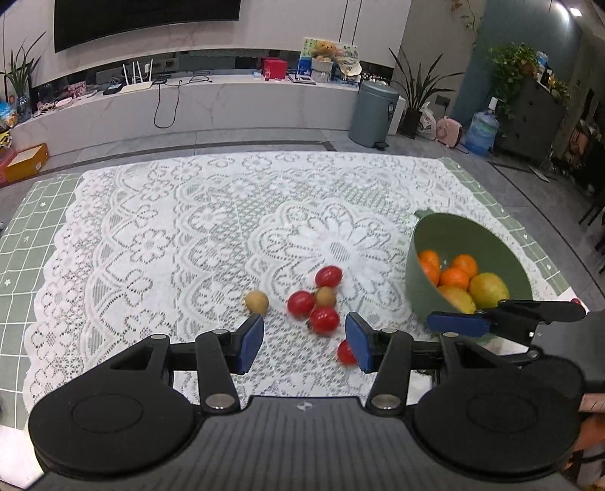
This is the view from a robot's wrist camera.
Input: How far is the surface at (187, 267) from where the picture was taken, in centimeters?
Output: 34.0 cm
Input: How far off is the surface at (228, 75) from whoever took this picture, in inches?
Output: 59.1 in
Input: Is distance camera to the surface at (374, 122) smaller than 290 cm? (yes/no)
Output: Yes
